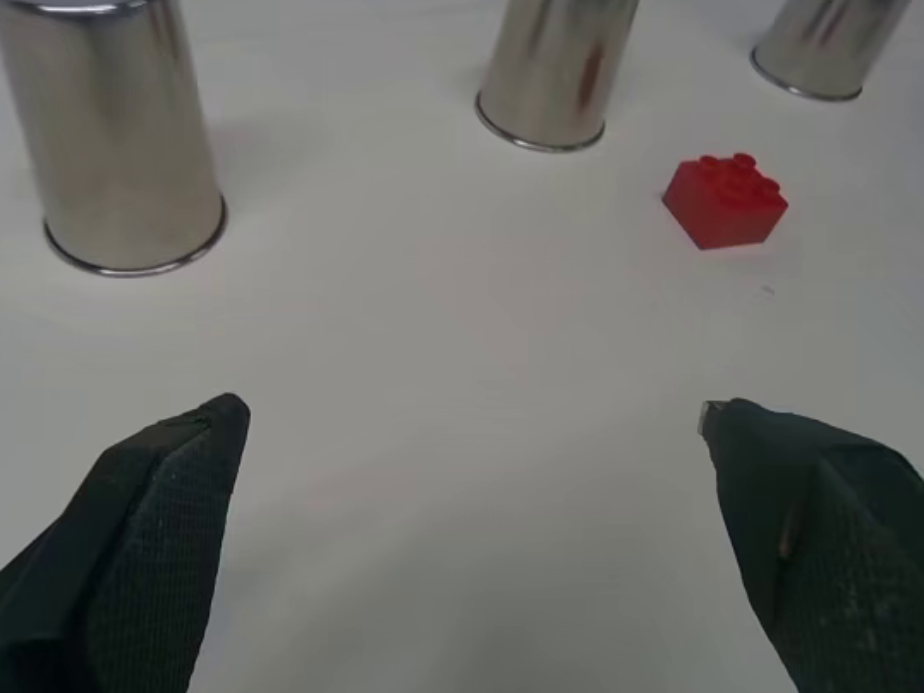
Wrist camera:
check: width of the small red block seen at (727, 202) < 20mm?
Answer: nope
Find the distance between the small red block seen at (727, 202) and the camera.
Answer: 25.0cm
